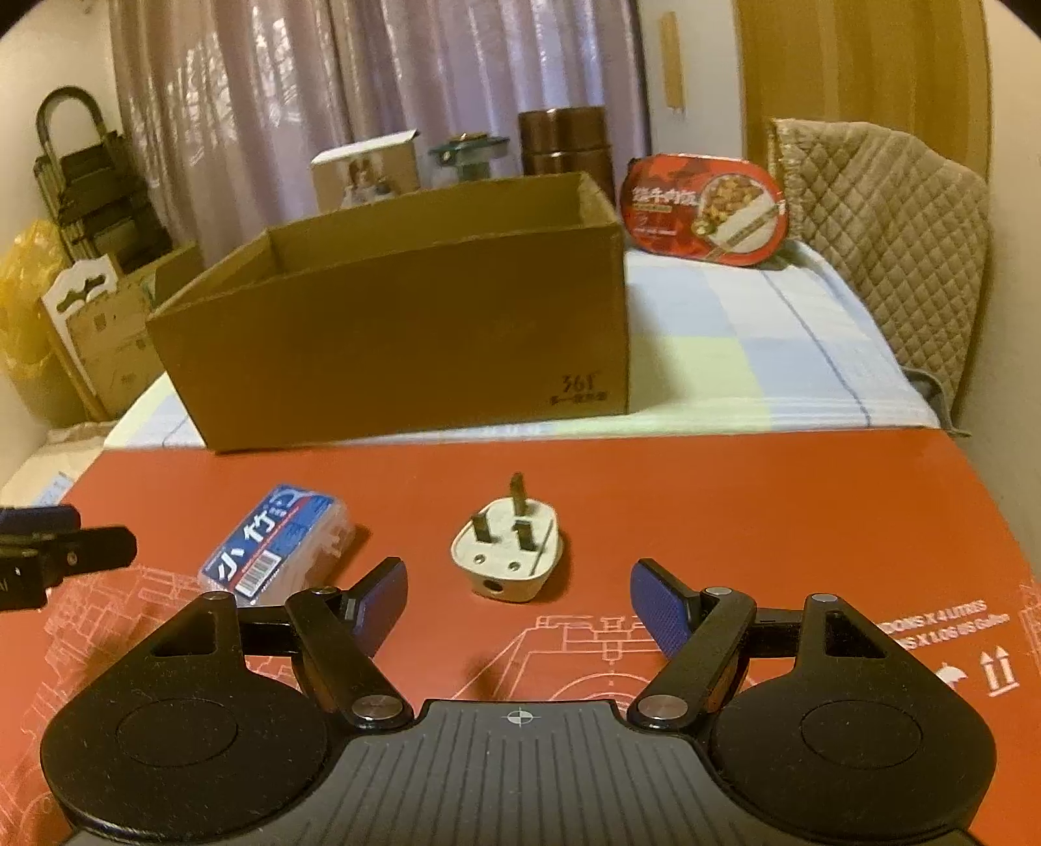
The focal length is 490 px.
To reach the checked cloth at pixel (749,339), which way would the white three-pin plug need to slide across the image, right or left? Right.
The red printed board at pixel (749,508) is the target. Which way does the blue label have to move in the image to reach it, right or left? Right.
is the quilted chair cover at pixel (892,228) left or right of the red ready-meal tray at pixel (706,209) in this picture? Right.
Based on the image, is the white three-pin plug more than 2.5 cm across? (yes/no) Yes.
If someone dragged the red printed board at pixel (749,508) to the checked cloth at pixel (749,339), would that drag bring the object closer to the camera or farther from it? Farther.
Does the quilted chair cover at pixel (892,228) need to move down or up in the image so that it reaches the blue label? Down.
